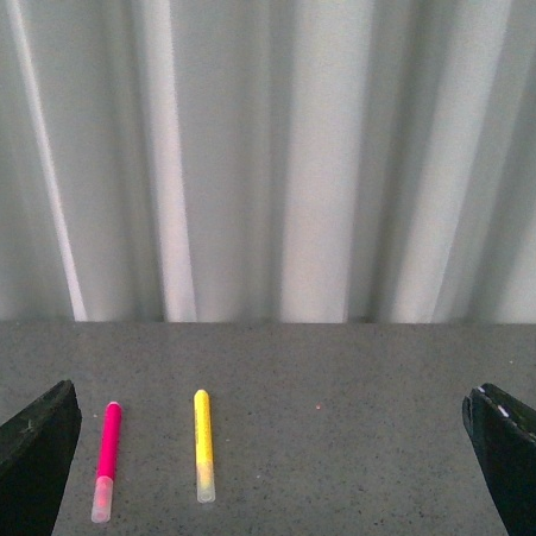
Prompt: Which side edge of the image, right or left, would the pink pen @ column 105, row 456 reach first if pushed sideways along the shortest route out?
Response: left

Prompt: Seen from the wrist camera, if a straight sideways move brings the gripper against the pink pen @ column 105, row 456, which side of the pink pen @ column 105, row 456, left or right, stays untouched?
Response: left

